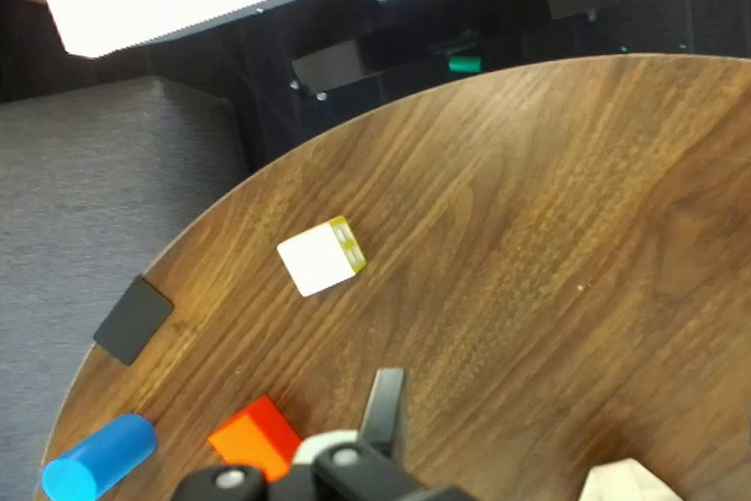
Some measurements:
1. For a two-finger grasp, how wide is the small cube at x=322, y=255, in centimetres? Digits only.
3.9
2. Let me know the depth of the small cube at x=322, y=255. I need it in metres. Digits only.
0.330
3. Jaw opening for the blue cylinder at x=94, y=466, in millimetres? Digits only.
29
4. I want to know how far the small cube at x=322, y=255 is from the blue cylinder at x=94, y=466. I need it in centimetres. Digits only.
16.5
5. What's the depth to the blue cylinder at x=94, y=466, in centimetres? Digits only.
34.2
